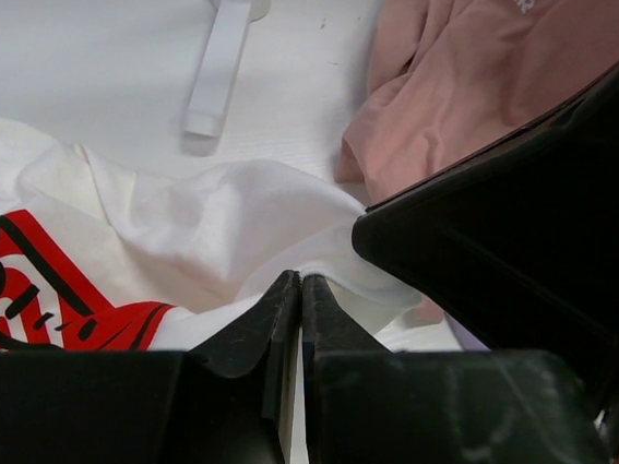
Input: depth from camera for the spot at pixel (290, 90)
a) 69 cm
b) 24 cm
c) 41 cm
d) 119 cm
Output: c) 41 cm
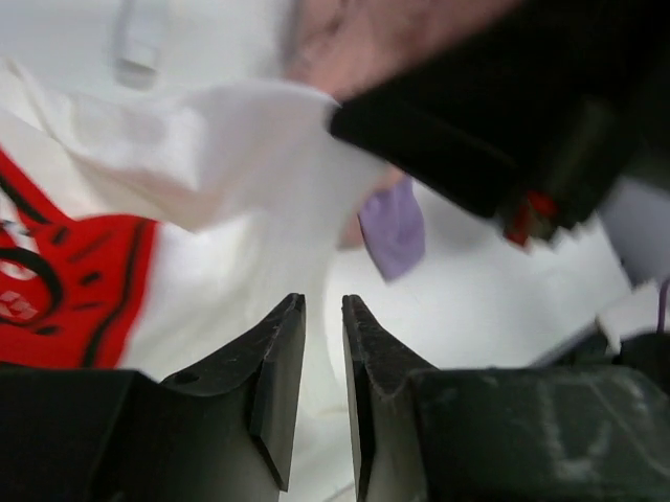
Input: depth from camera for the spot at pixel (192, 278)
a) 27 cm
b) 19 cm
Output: b) 19 cm
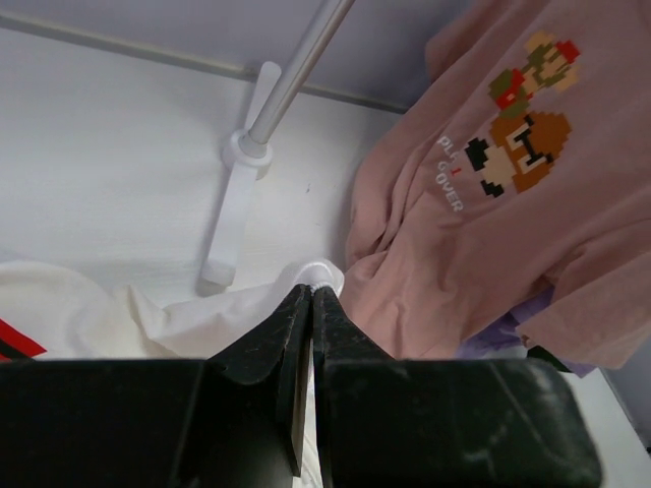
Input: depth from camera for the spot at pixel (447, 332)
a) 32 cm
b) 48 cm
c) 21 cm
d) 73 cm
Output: b) 48 cm
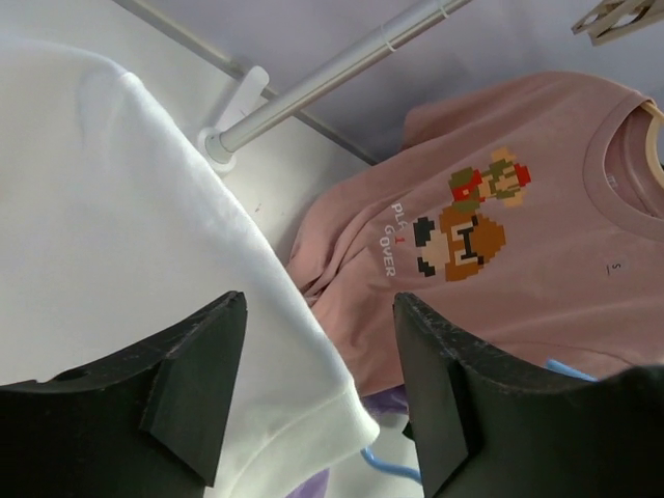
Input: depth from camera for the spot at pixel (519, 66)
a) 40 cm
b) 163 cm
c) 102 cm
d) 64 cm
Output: d) 64 cm
